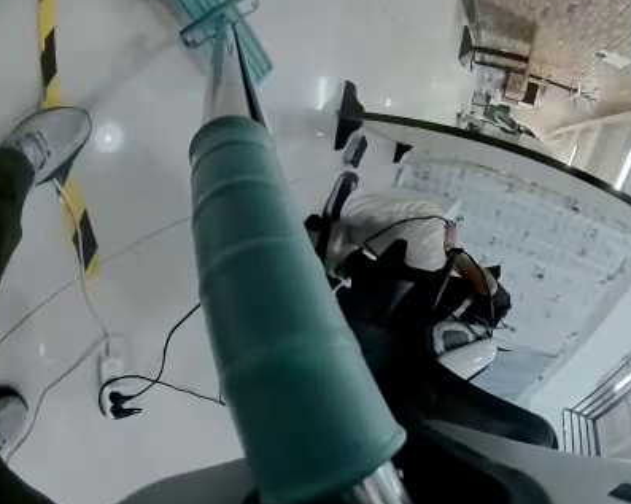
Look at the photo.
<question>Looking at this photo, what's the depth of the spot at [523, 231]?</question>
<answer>135.3 centimetres</answer>
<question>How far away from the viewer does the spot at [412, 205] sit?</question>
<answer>102.9 centimetres</answer>
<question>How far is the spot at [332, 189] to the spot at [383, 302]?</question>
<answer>64.8 centimetres</answer>
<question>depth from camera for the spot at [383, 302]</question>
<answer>66.6 centimetres</answer>
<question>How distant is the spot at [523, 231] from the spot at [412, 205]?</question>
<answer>111.4 centimetres</answer>
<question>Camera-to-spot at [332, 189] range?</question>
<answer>113.4 centimetres</answer>
